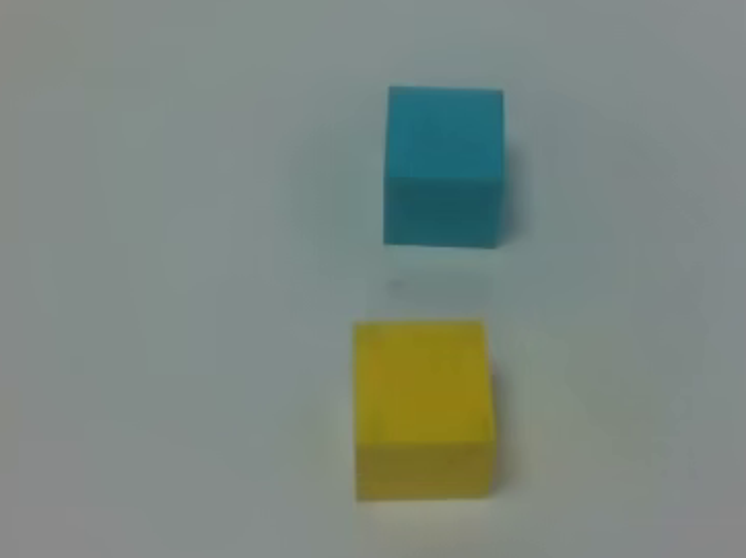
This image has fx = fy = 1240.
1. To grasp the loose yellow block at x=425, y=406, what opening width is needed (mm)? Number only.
40
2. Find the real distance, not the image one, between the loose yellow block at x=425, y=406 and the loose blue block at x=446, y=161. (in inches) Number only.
3.5
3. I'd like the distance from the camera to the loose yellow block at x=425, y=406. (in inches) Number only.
14.1
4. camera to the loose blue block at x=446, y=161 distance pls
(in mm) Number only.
410
